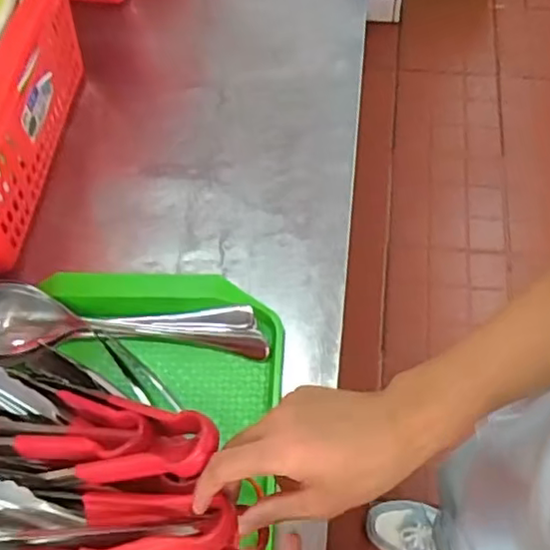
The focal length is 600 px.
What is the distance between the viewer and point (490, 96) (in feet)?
5.399

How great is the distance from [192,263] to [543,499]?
1.327 feet

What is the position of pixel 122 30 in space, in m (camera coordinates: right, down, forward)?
(-0.204, -0.327, 0.797)

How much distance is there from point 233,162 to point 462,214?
0.974 m

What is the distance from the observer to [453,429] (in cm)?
38.0

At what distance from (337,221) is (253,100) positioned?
21.4cm

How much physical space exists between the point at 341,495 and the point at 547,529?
0.466ft

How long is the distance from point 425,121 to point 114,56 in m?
1.018

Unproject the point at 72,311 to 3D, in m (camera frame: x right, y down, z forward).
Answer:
(-0.199, 0.035, 0.612)

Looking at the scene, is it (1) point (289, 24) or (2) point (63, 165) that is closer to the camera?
(2) point (63, 165)

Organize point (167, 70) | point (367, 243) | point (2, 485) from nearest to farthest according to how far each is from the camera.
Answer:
1. point (2, 485)
2. point (167, 70)
3. point (367, 243)

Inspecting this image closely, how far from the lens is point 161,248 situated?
67.1 centimetres

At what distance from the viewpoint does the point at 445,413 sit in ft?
1.243

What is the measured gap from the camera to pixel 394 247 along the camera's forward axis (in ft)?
4.767

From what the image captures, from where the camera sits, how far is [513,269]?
1.473 metres

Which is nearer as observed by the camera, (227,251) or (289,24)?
(227,251)

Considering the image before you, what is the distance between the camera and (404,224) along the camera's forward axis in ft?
4.846

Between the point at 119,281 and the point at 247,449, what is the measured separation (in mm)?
289

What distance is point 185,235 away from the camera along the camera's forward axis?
672 mm

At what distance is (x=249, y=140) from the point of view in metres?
0.731

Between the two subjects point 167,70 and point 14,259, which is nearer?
point 14,259

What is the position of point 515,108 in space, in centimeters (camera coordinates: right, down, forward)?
(67.7, -46.9, 163.7)

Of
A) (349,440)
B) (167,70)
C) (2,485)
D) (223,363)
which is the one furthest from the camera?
(167,70)
